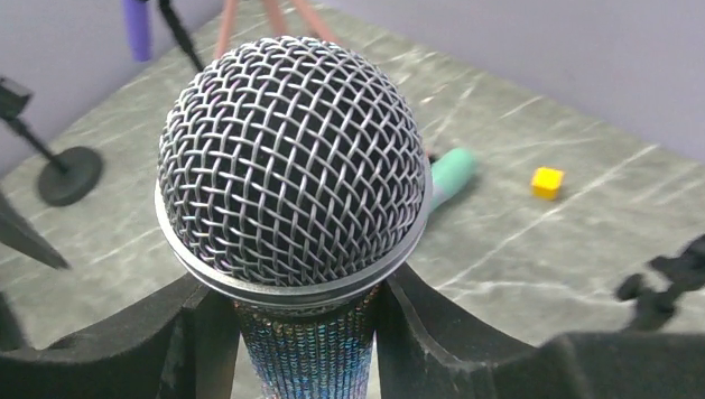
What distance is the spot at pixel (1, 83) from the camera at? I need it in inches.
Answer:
24.2 in
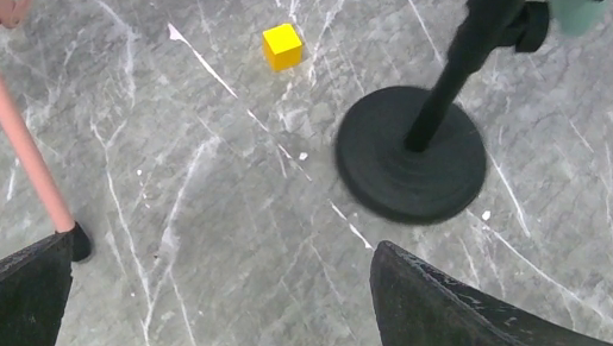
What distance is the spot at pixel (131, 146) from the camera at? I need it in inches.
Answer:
15.6 in
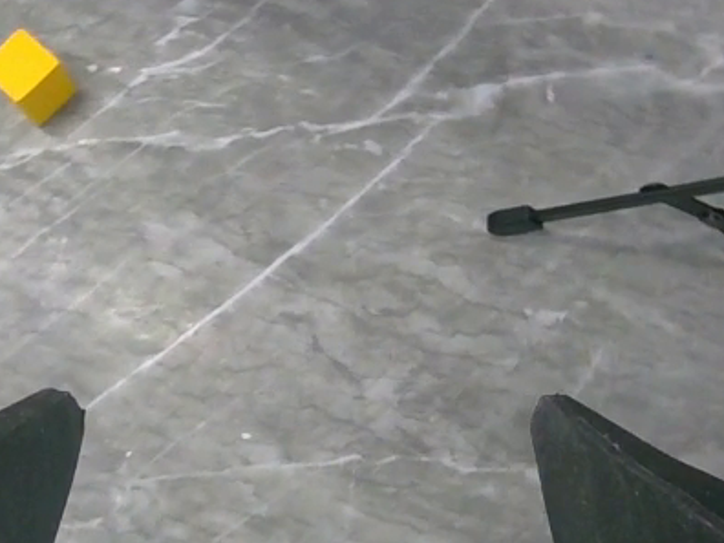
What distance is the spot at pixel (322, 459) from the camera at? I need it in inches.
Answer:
12.6 in
